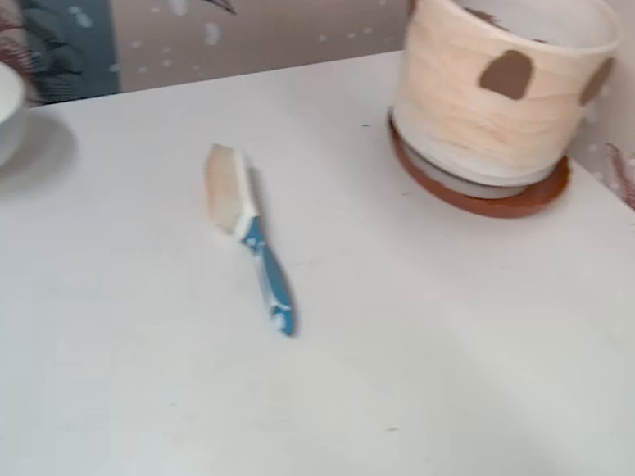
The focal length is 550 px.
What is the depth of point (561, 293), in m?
0.532
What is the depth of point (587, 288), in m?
0.545
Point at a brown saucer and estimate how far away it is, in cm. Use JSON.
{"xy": [532, 201], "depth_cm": 58.9}
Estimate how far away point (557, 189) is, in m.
0.609
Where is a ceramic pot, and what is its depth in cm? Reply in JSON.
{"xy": [489, 34], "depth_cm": 46.4}
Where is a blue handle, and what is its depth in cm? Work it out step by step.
Pixel: (270, 273)
Opposite edges: (250, 224), (292, 335)
Size in the image = √((292 - 250)² + (335 - 224)²) = 119 px
Physical size ≈ 10.0 cm
Distance = focal length × physical size / size in the image = 550 × 10.0 / 119 = 46.2 cm
